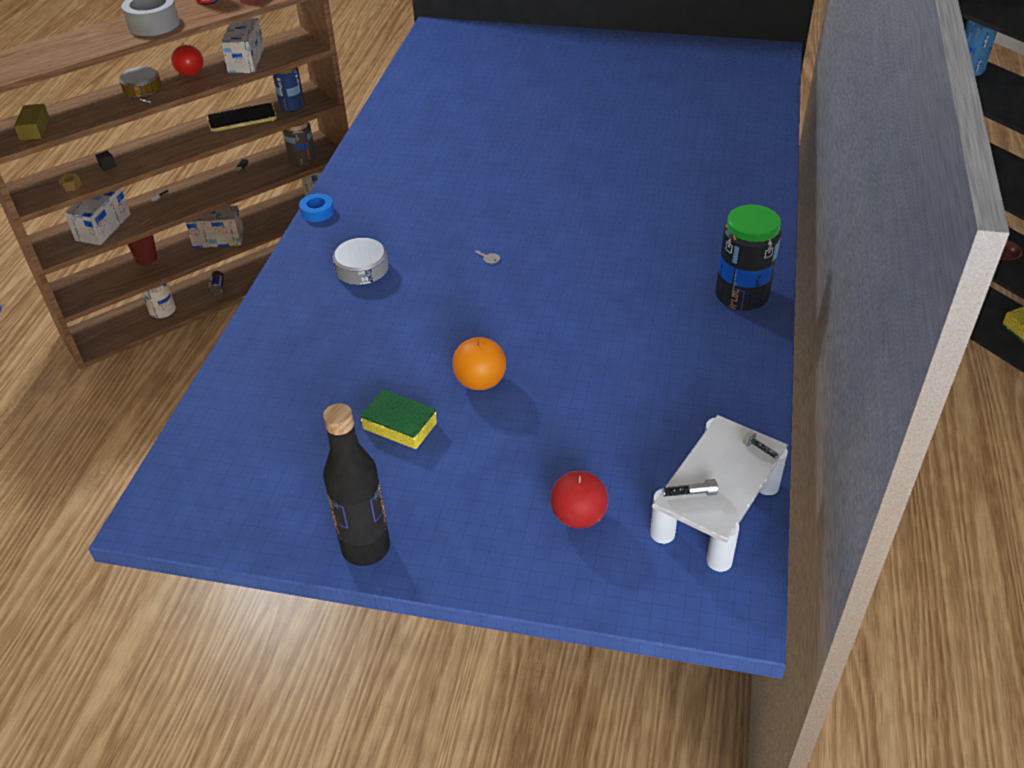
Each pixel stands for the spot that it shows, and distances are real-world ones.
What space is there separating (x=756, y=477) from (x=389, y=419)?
1.569 ft

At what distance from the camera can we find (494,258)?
1640 mm

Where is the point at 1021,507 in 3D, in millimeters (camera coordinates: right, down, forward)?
(1041, 252, 2091)

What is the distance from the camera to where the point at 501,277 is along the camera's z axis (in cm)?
161.0

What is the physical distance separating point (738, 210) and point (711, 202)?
26.9cm

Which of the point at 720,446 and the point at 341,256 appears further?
the point at 341,256

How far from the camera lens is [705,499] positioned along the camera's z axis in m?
1.193

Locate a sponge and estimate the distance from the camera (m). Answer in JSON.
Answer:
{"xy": [399, 418], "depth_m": 1.357}

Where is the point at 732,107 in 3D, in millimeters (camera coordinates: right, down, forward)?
(423, -530, 1963)

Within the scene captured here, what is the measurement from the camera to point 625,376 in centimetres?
144.2

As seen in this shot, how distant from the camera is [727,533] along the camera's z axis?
115.7cm

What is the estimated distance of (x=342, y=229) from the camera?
1714 mm

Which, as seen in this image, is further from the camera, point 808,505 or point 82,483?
point 82,483

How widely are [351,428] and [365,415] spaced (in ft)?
0.902

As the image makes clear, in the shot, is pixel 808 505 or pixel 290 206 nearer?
pixel 808 505

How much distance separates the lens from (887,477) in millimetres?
880

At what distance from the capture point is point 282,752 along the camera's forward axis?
176.0 centimetres

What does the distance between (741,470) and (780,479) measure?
0.251 feet
